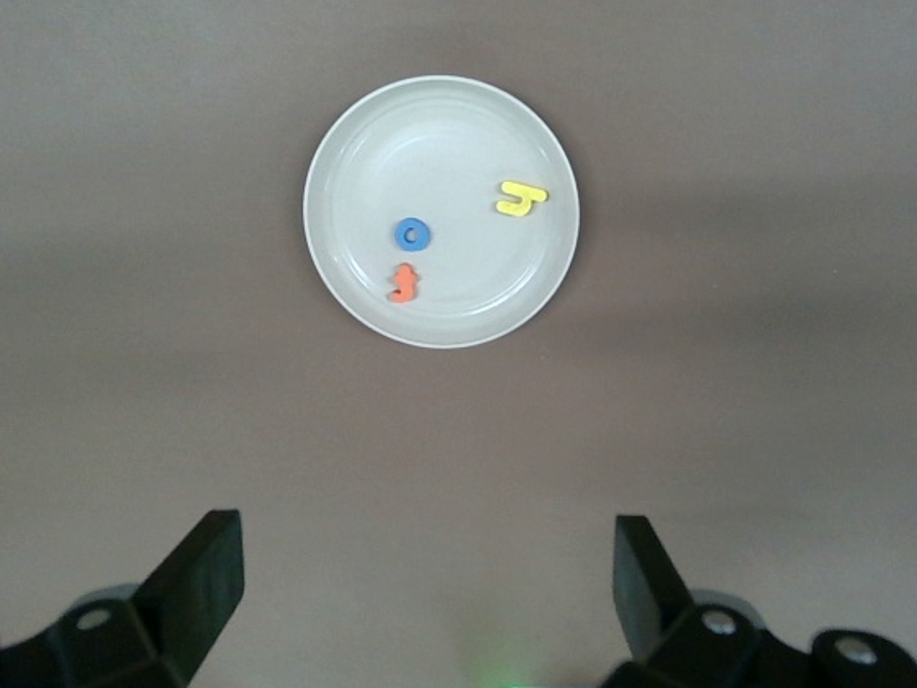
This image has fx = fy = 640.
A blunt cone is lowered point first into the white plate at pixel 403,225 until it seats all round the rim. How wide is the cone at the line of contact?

18.7 cm.

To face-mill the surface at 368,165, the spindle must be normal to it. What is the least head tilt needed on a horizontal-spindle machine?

77°.

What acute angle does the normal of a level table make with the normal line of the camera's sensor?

23°.

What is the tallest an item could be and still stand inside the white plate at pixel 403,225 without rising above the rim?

1.6 cm.

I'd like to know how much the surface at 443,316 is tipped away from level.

18°.

